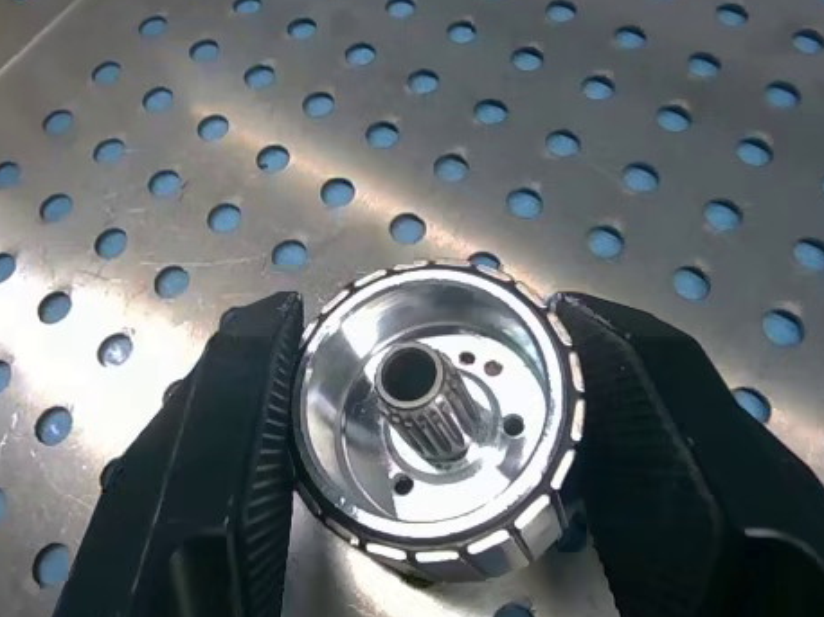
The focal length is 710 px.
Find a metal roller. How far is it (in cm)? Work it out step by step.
Position in the image: (432, 416)
Edges: (411, 575), (461, 266)
Span in pixels = sqrt((461 - 411)**2 + (575 - 266)**2) = 313 px
Real span ~ 3.9 cm
Depth = focal length * real span / span in pixels = 710 * 3.9 / 313 = 8.8 cm
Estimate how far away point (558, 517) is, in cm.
8.6
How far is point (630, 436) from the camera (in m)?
0.075
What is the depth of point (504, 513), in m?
0.083
